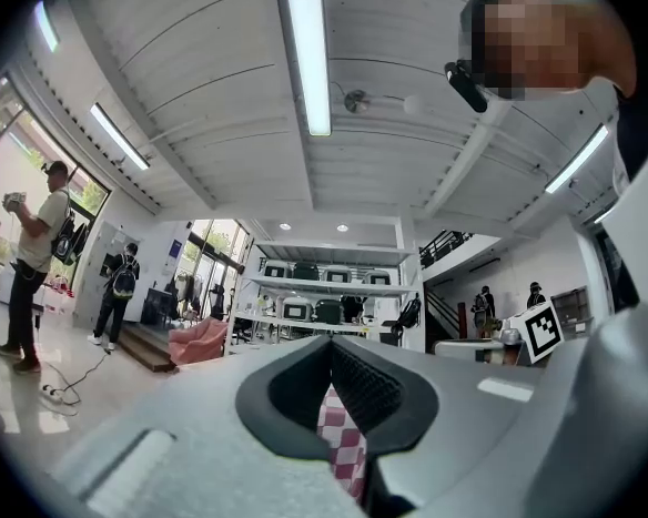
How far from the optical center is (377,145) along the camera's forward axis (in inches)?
65.03

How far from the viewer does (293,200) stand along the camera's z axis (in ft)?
9.169

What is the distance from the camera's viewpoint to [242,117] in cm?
143.3

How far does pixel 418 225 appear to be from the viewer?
2.616 meters

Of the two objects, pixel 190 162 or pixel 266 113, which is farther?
pixel 190 162

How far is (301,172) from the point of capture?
1967 mm

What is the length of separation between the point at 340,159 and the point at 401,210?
1.303 meters

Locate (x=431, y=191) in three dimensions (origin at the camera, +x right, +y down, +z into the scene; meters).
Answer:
(1.602, -1.017, 2.131)

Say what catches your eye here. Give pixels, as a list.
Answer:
- checked cloth (341, 440)

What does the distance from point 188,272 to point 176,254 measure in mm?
707

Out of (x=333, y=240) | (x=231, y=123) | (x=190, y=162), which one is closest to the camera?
(x=231, y=123)

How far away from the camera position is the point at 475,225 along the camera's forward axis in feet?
7.848

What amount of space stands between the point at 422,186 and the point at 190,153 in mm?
3479

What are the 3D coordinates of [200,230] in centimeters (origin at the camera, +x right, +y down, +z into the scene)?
(-384.2, -87.4, 451.2)

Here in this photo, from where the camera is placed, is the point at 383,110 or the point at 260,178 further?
the point at 260,178

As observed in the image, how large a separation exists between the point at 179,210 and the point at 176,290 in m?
2.192

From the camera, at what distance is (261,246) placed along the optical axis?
6.747 ft

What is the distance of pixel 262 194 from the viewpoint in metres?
2.715
